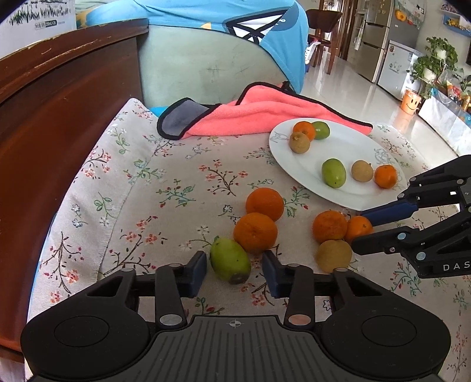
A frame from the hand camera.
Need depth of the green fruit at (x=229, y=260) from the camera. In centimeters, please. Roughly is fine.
15 centimeters

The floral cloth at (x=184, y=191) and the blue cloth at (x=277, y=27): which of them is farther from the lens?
The blue cloth

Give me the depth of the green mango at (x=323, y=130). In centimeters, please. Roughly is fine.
29 centimeters

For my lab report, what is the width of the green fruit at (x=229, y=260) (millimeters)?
26 millimeters

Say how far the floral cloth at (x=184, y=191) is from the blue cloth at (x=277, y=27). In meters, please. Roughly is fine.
0.33 meters

